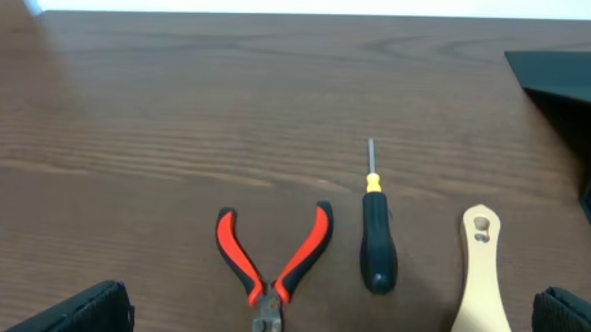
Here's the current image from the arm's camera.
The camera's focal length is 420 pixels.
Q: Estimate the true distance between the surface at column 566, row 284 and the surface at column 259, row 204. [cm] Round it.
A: 22 centimetres
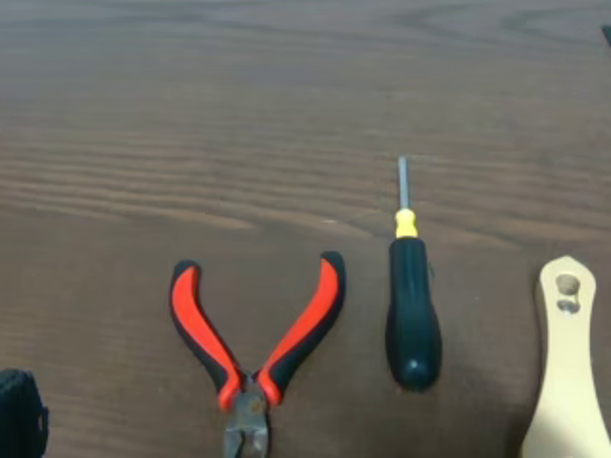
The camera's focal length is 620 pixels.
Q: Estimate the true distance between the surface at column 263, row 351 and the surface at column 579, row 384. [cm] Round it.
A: 13 centimetres
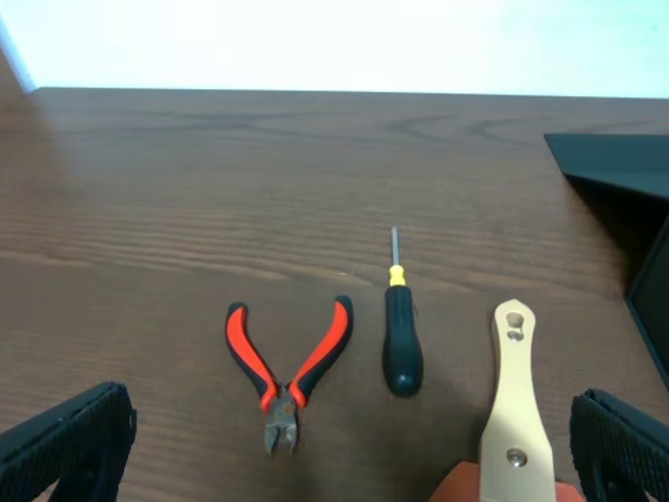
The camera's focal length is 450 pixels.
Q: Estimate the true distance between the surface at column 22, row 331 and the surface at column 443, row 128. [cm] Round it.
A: 44 centimetres
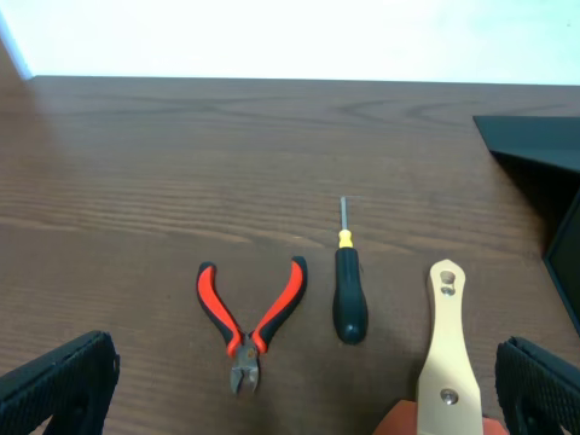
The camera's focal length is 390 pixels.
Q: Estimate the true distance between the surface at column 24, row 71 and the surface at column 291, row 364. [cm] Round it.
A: 73 centimetres
